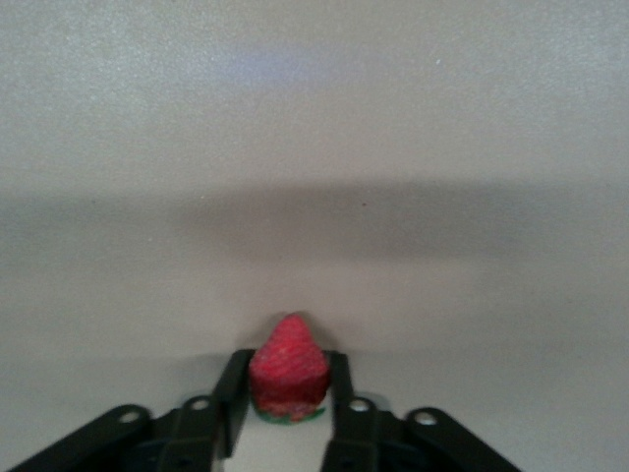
- Can I get the width of the red strawberry @ 289,371?
[1] 1.7cm
[2] 5.2cm
[3] 3.0cm
[4] 1.0cm
- 3
